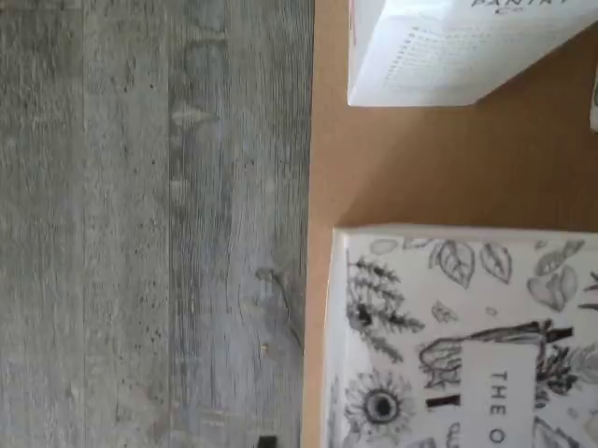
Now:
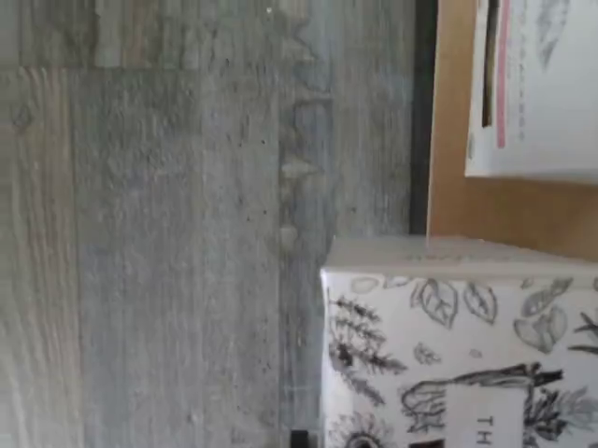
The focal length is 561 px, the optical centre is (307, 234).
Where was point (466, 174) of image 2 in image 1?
[350, 101]
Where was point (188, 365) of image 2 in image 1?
[67, 332]
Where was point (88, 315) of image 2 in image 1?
out of view
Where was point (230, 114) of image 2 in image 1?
[115, 55]
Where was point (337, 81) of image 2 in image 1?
[232, 21]
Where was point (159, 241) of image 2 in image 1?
[36, 193]
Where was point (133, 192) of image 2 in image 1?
[9, 140]
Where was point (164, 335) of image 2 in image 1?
[42, 298]
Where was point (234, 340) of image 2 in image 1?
[119, 305]
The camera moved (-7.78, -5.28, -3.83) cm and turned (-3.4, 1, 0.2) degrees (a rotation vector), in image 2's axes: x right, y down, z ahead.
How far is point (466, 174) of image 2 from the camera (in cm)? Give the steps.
Match in image 1: (350, 101)
Lens distortion: small
With the camera's turn undone = (350, 101) rotated by (3.4, -1, -0.2) degrees = (340, 65)
Parallax in x = 340 - 466 = -126 px
Pixels from centre = 340 - 307 = 33 px
Depth = (focal length × move right - pixels from centre × move ahead) / parallax = (561 × (-7.78) - 33 × (-3.83)) / (-126) = (-4364.58 - (-126.39)) / (-126) = -4238.19 / (-126) = 33.6 cm
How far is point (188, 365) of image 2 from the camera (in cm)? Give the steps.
Match in image 1: (67, 332)
Lens distortion: small
With the camera's turn undone = (67, 332) rotated by (3.4, -1, -0.2) degrees = (58, 299)
Parallax in x = 58 - 188 = -130 px
Pixels from centre = 58 - 307 = -249 px
Depth = (focal length × move right - pixels from centre × move ahead) / parallax = (561 × (-7.78) - (-249) × (-3.83)) / (-130) = (-4364.58 - 953.67) / (-130) = -5318.25 / (-130) = 40.9 cm
